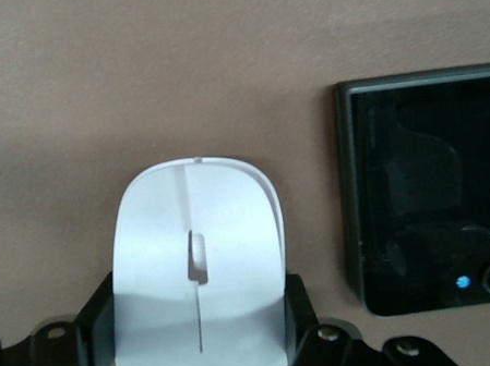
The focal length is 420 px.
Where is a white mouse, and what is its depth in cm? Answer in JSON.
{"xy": [199, 253], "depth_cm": 13.3}
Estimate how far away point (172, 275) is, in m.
0.133
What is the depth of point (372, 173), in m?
0.139
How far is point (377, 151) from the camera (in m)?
0.138
